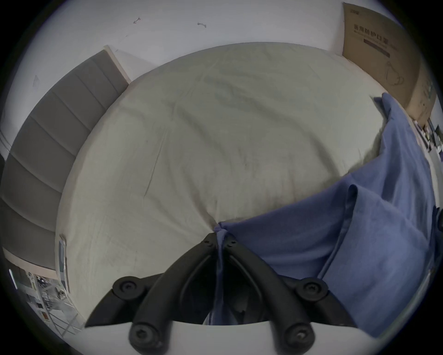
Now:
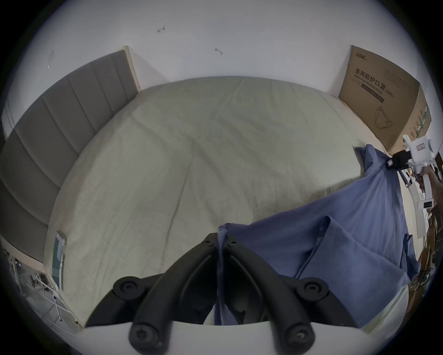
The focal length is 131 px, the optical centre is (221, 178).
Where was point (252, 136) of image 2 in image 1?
[246, 85]
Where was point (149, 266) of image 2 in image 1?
[124, 262]
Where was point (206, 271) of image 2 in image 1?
on the gripper
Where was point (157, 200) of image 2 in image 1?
[131, 179]
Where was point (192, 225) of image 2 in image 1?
[166, 204]
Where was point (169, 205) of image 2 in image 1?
[141, 182]
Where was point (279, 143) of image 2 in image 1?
[282, 87]
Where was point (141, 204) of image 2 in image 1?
[117, 187]
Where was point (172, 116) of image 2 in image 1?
[156, 91]
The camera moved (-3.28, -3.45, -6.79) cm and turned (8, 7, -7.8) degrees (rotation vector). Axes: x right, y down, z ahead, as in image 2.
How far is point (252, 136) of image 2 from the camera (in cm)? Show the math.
Match in image 1: (246, 85)
Lens distortion: too large to triangulate
Depth by eye ≈ 28.3 cm
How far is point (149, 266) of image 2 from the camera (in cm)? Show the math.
Match in image 1: (124, 262)
Lens distortion: too large to triangulate
Depth by eye ≈ 14.4 cm
